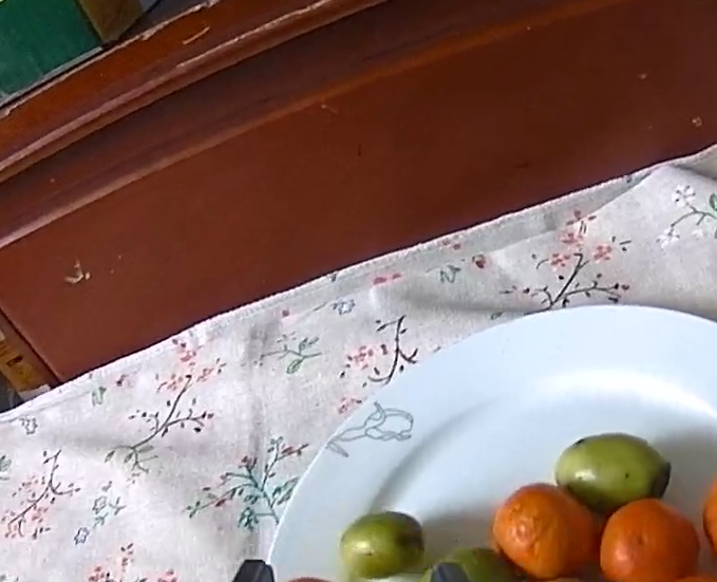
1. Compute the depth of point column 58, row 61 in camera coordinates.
Approximately 312 millimeters.
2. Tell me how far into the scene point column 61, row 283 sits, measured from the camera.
Depth: 398 millimeters.
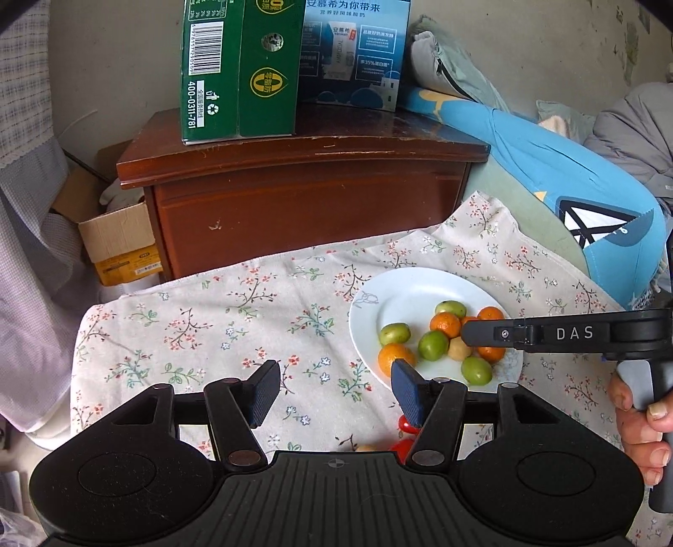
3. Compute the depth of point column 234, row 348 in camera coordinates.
Approximately 300 millimeters.
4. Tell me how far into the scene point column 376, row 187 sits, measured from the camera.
Depth: 392 millimeters.
